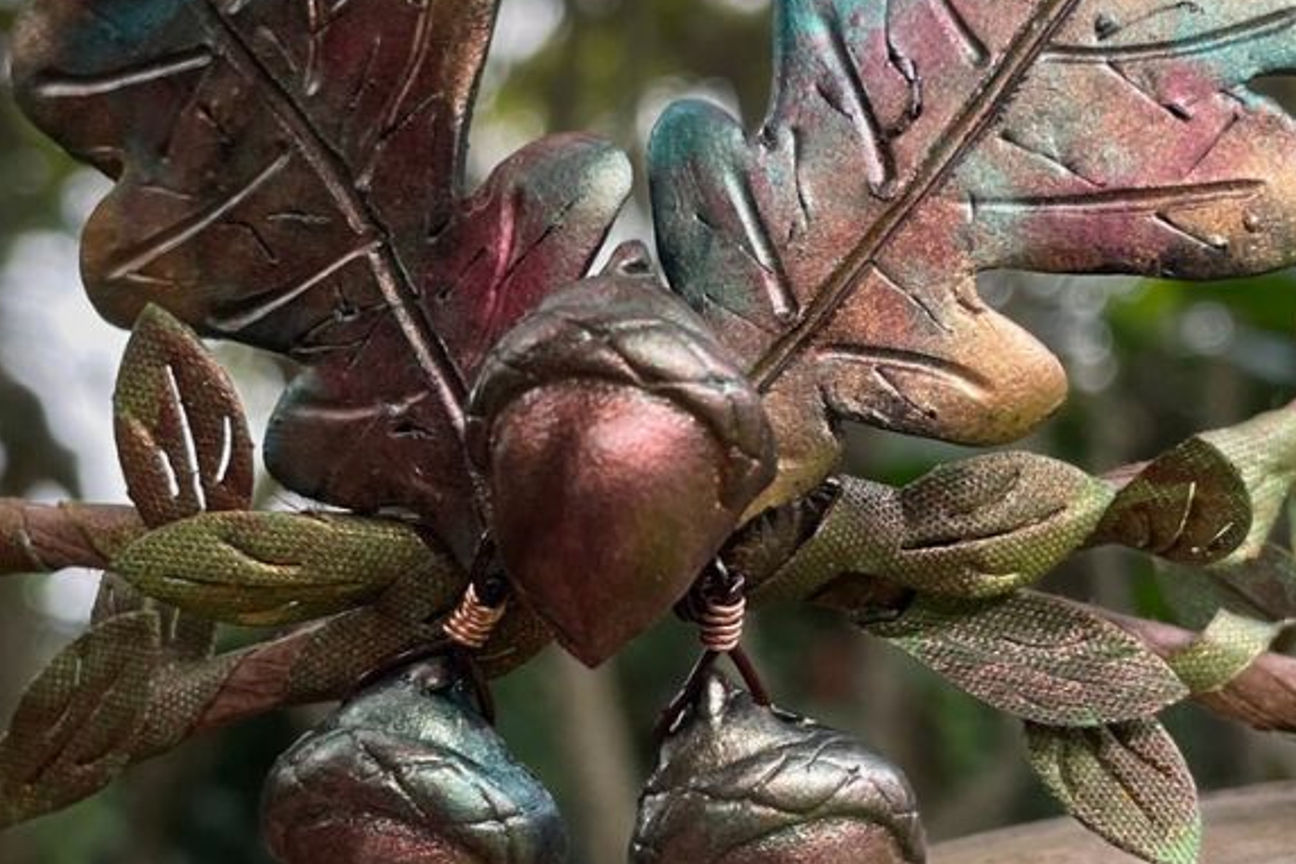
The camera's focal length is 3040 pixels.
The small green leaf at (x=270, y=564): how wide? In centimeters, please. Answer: 0.7 cm
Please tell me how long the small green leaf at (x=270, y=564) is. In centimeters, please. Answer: 2.2 cm
